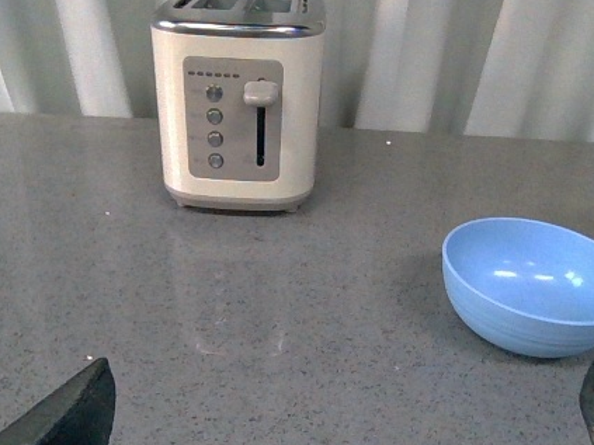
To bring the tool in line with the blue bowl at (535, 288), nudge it right.
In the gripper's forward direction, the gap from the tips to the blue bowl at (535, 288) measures 294 millimetres.
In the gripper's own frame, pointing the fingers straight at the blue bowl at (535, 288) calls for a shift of 186 millimetres to the right and 169 millimetres down.
